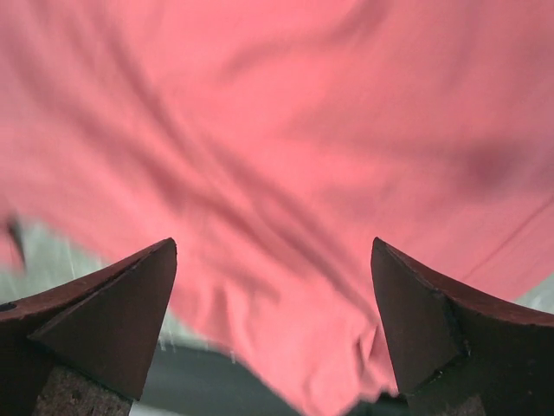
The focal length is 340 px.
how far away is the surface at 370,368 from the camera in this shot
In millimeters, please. 277 millimeters
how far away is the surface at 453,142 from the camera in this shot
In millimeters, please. 190 millimeters
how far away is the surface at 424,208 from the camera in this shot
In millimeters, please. 211 millimeters
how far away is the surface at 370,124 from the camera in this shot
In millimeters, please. 199 millimeters
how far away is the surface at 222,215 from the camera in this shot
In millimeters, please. 255 millimeters
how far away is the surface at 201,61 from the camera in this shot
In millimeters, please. 210 millimeters
